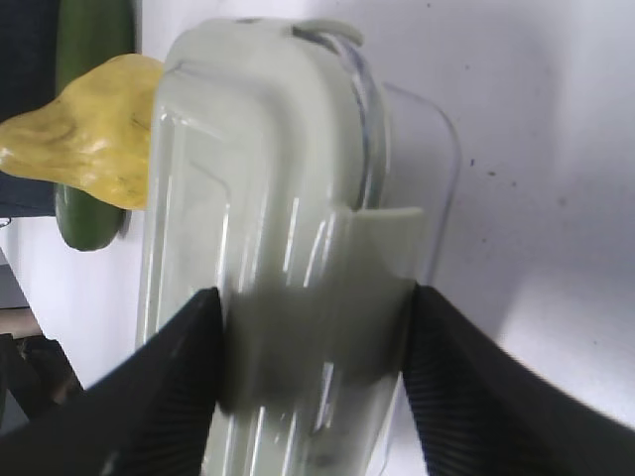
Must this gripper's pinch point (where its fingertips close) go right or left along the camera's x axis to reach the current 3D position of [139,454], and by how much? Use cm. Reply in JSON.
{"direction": "left", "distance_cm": 2.2}

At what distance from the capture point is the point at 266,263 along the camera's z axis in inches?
4.23

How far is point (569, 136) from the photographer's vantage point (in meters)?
0.118

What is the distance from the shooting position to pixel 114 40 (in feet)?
0.919

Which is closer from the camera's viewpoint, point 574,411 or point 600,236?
point 574,411

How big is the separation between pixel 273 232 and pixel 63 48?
0.775ft

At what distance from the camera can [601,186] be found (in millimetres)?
114

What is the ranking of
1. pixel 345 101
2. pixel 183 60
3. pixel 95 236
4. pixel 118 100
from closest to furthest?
pixel 345 101, pixel 183 60, pixel 118 100, pixel 95 236

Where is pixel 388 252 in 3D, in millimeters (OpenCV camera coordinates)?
(14, 7, 99)

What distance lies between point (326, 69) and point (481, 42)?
57 mm

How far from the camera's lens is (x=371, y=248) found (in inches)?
3.82

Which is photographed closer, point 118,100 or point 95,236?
point 118,100

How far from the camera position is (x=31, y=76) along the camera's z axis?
1.050 ft

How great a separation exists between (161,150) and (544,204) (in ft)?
0.344

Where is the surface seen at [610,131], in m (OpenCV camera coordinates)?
(0.066, -0.020, 0.112)

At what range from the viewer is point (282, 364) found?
0.108 metres

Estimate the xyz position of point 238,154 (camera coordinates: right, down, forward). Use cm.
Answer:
(-1.9, -1.5, 11.5)

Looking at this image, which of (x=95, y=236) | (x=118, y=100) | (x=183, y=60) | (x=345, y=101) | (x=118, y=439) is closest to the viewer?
(x=118, y=439)

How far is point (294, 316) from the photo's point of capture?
10.4cm

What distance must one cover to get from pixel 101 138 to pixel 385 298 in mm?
155

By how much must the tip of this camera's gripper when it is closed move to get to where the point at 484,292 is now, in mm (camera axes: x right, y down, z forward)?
(48, -5, 17)

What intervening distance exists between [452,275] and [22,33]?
30.9 centimetres

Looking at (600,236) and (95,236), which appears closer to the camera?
(600,236)

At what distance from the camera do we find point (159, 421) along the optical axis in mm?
71

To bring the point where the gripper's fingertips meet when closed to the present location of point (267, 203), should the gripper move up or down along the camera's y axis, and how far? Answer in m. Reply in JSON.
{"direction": "up", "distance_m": 0.029}

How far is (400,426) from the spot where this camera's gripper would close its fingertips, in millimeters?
68

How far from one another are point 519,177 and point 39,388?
26.36 inches
